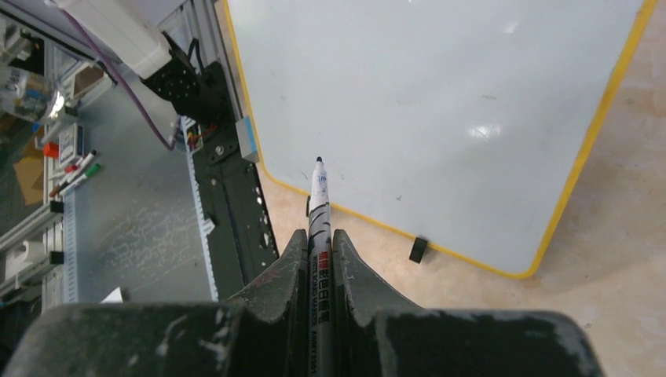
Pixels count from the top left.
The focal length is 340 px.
The camera sees the marker at (320,251) at a depth of 11.3 cm.
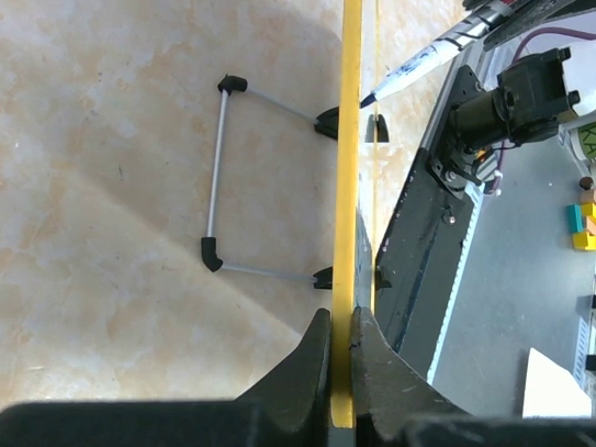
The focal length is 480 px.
The camera sees the marker at (412,74) at a depth of 19.0 cm.
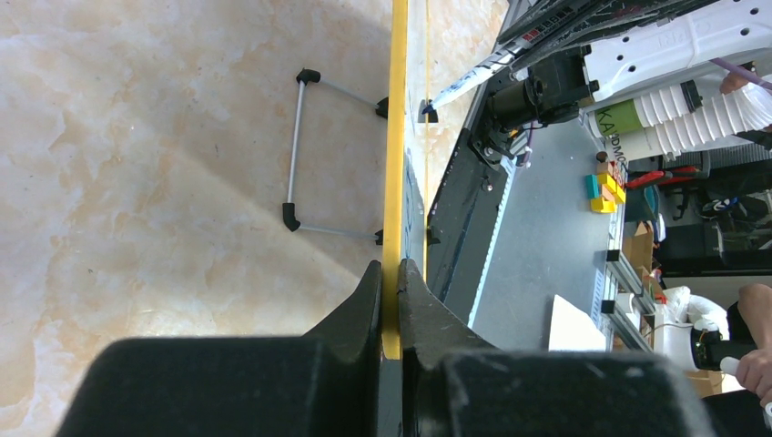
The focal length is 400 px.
The camera sees the marker at (502,56) at a depth of 21.6 cm.
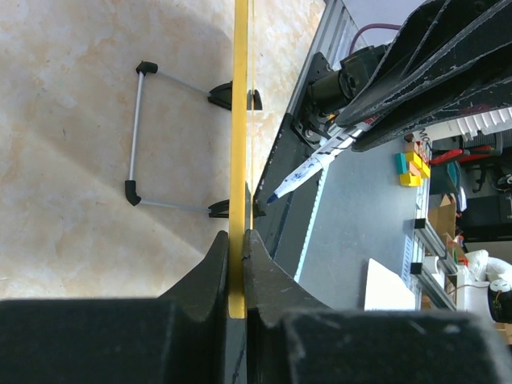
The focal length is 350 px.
The camera sees the marker at (351,133) at a depth of 18.8 cm.
